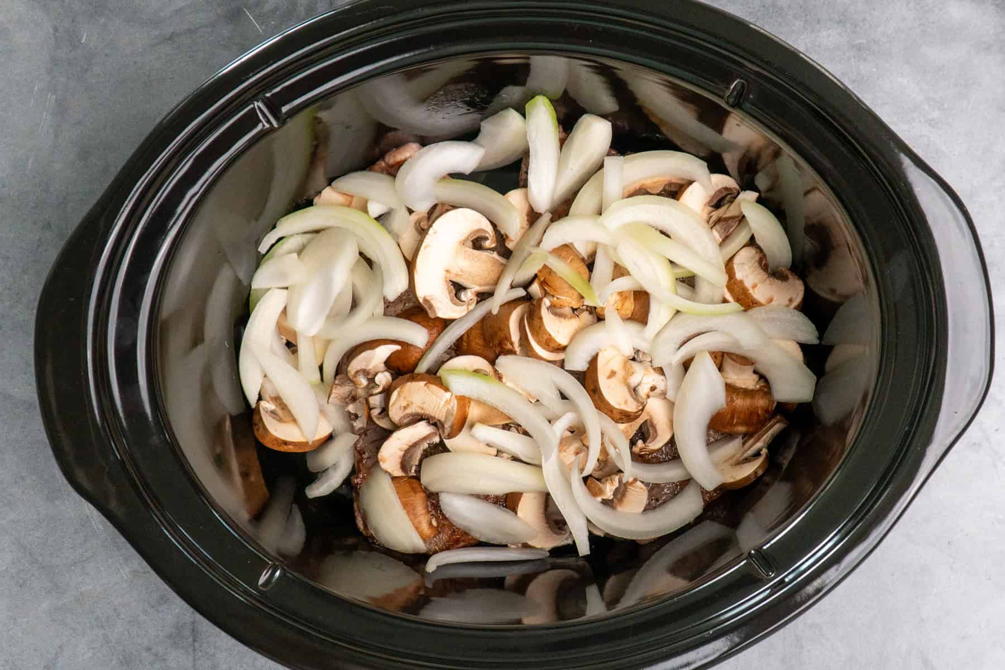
The real-world distance between the mushroom cap near <455, 263> and the pile of onion and mushroom near <527, 340> is approximately 1.8 in.
The scene depth at the mushroom cap near <455, 263> is 16.3 in.
Straight-line distance, the spot at pixel <594, 411> to the onion slice with green edge near <536, 430>: 1.0 in.
The crock pot handle near <959, 306> and the spot at pixel <105, 377> are 12.2 in apart.
The vector from the spot at pixel <978, 172> to the spot at pixel <765, 346> has a length of 5.9 in.
